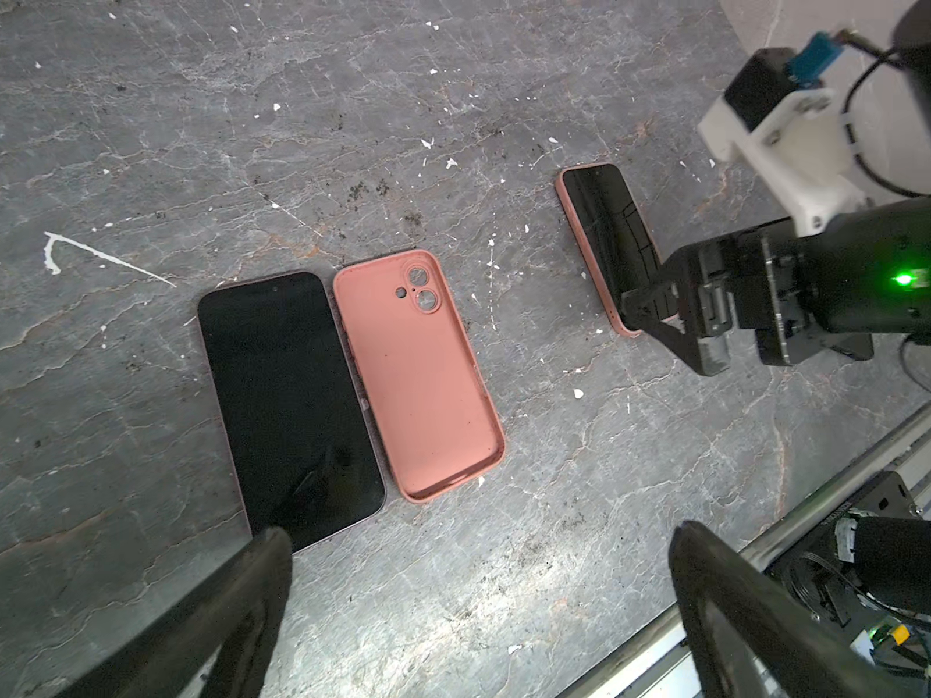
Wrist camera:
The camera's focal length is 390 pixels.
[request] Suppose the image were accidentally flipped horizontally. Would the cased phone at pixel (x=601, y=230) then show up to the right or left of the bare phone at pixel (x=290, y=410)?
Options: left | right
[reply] left
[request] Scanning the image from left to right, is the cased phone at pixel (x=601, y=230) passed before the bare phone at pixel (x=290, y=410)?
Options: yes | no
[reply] no
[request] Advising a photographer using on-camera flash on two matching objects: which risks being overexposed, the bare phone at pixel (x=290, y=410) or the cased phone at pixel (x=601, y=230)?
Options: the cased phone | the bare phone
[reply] the bare phone
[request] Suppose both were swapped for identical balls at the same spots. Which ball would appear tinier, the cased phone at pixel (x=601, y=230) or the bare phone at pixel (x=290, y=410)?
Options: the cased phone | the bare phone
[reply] the cased phone
